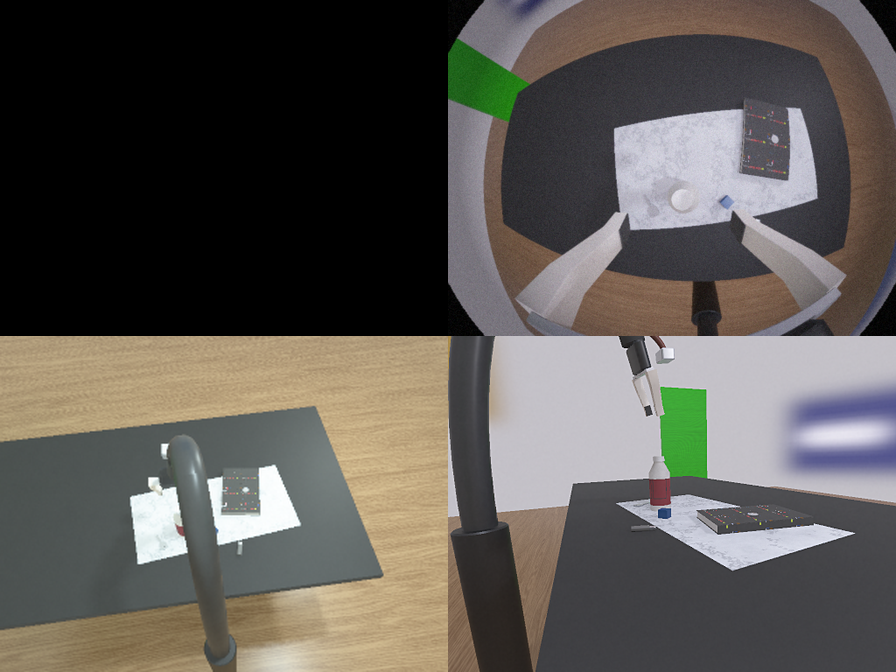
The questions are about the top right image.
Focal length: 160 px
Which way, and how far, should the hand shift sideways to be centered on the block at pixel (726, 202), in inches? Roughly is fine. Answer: 5 in right
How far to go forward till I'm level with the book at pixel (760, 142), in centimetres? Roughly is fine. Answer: 22 cm
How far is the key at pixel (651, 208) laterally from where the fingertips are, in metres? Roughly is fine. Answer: 0.05 m left
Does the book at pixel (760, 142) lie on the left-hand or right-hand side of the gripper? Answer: Right
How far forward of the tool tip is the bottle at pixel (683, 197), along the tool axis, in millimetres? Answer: 99 mm
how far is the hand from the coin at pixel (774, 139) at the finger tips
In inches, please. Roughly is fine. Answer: 13 in
